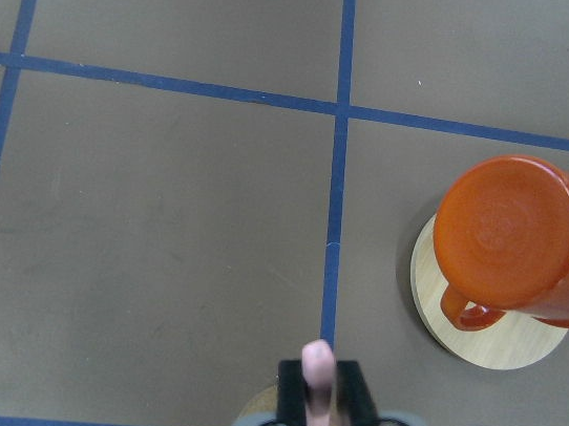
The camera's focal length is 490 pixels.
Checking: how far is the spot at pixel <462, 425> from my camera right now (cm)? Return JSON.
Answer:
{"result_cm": 33.8}
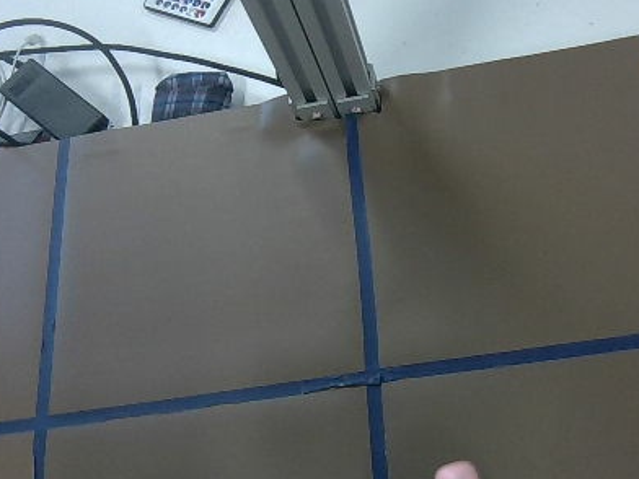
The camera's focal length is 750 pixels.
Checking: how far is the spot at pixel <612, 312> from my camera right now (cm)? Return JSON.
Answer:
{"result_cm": 48.7}
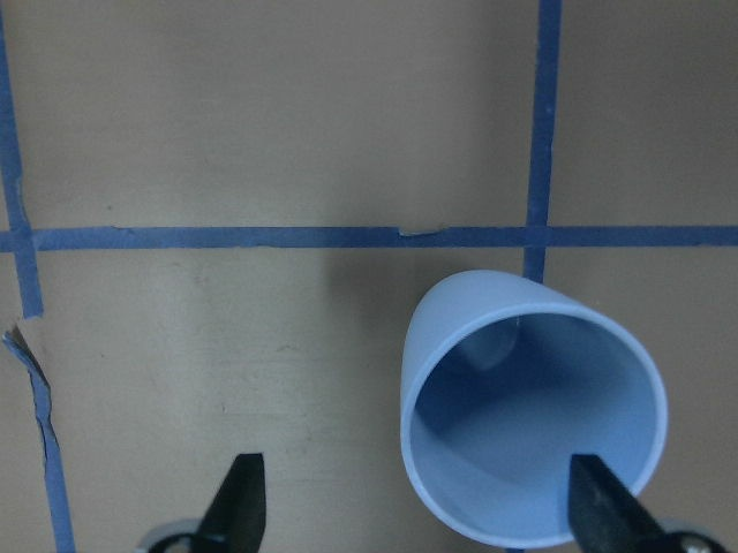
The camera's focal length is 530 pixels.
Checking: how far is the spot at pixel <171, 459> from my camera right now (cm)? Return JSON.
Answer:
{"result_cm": 27.5}
